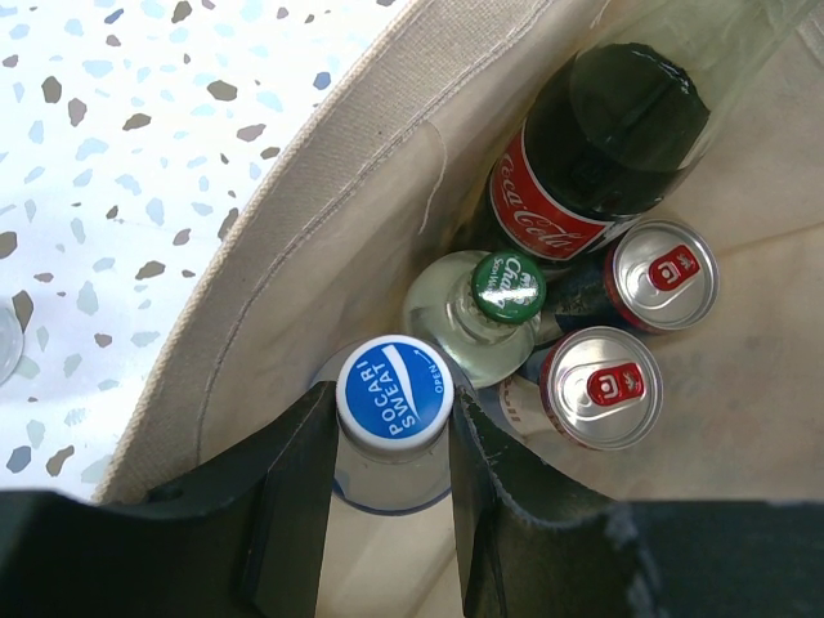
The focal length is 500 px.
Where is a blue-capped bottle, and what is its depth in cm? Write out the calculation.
Position in the image: (395, 386)
Edge pixels: (340, 433), (447, 416)
Apparent size = sqrt((447 - 340)^2 + (433 - 416)^2) = 108 px
True size ≈ 2.6 cm
Depth = focal length * true size / apparent size = 500 * 2.6 / 108 = 12.0 cm
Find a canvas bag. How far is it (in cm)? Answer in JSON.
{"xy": [362, 202], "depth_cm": 11.6}
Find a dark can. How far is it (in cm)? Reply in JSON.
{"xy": [650, 282], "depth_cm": 22.2}
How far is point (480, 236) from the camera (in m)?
0.252
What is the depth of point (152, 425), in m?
0.084
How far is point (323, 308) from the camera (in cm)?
16.2
